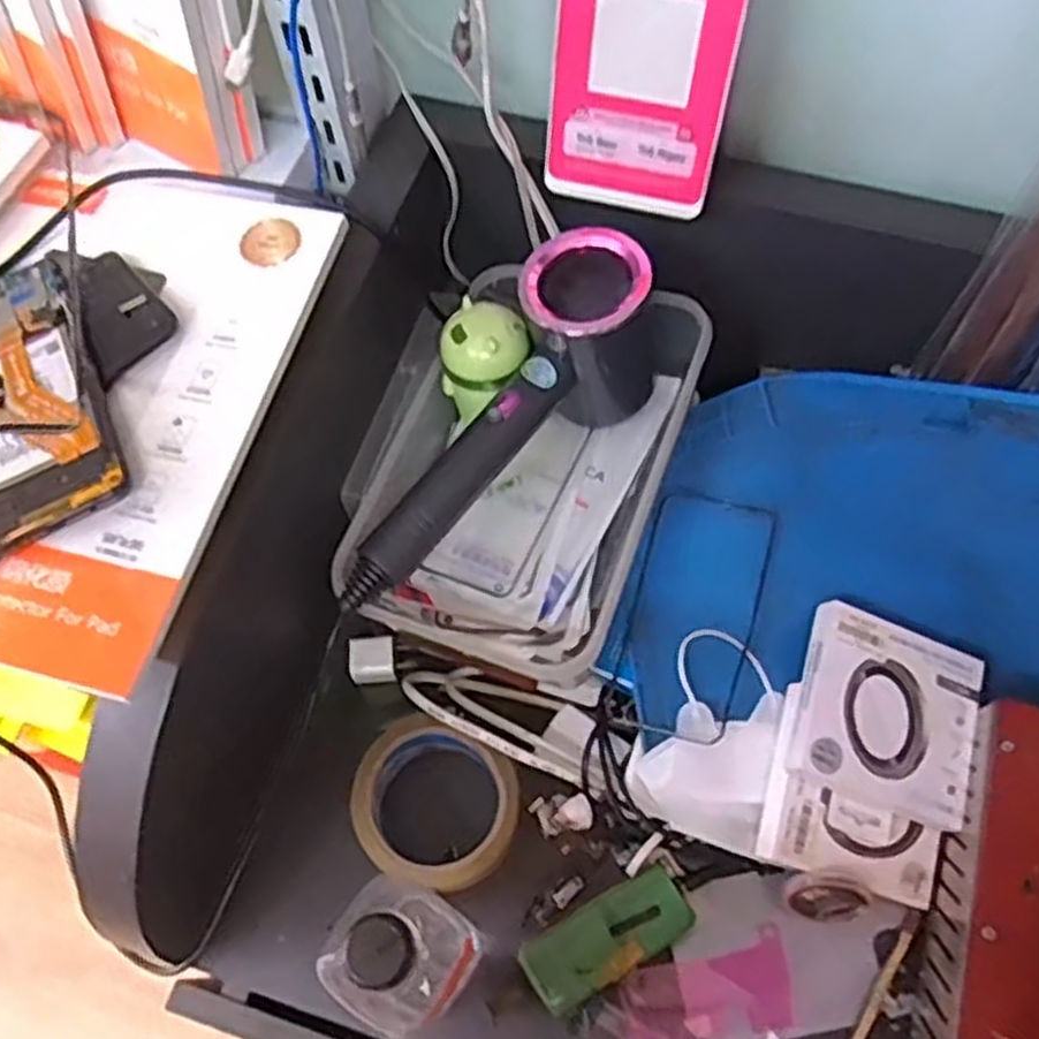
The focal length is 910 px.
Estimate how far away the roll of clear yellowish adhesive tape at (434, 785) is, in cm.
56.1
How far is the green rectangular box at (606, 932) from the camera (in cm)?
52.9
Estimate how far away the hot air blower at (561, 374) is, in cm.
52.6
